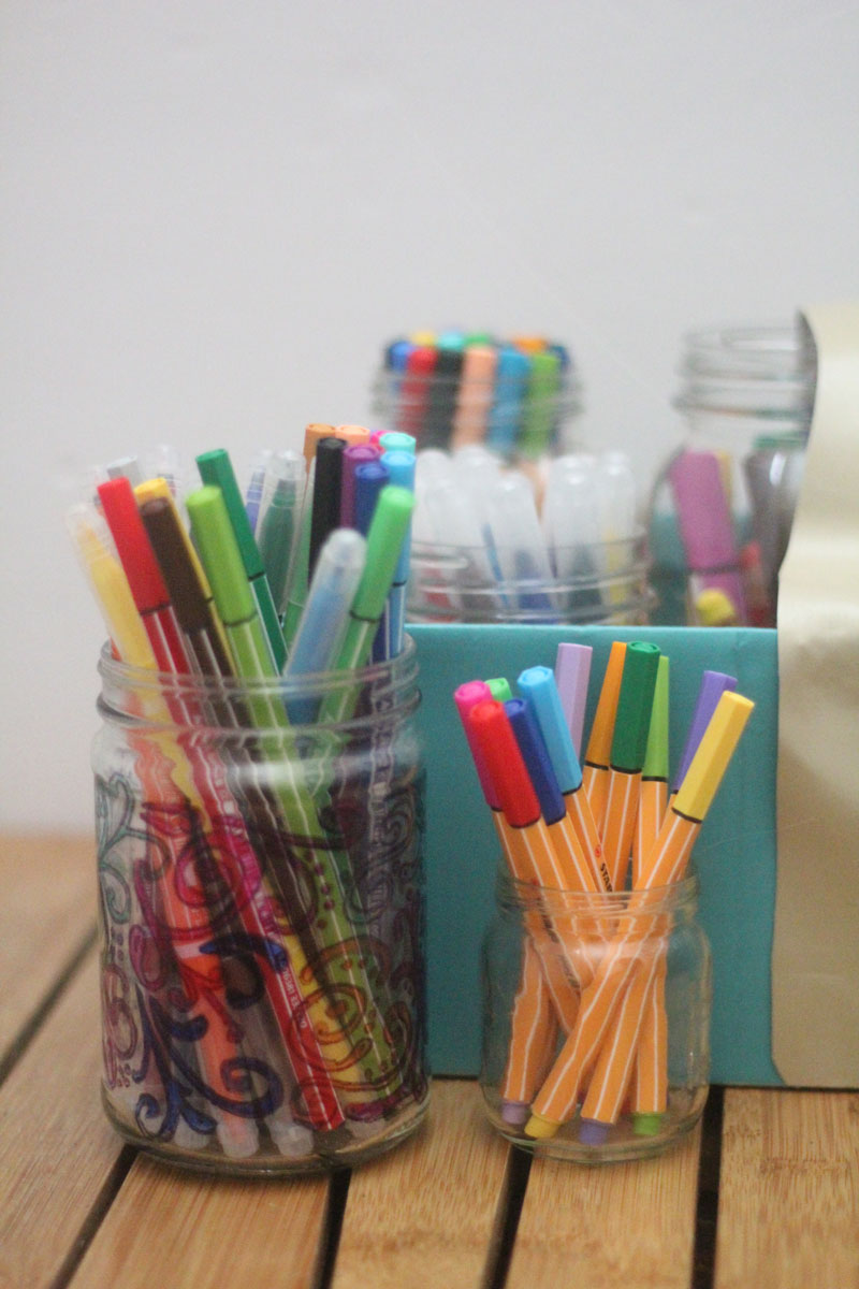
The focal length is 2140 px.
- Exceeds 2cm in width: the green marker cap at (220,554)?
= no
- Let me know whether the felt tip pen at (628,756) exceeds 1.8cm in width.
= no
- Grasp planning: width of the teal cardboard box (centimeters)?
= 12.8
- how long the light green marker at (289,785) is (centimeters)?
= 16.1
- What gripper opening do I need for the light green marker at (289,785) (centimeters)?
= 0.8
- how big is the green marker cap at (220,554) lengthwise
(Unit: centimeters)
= 3.4
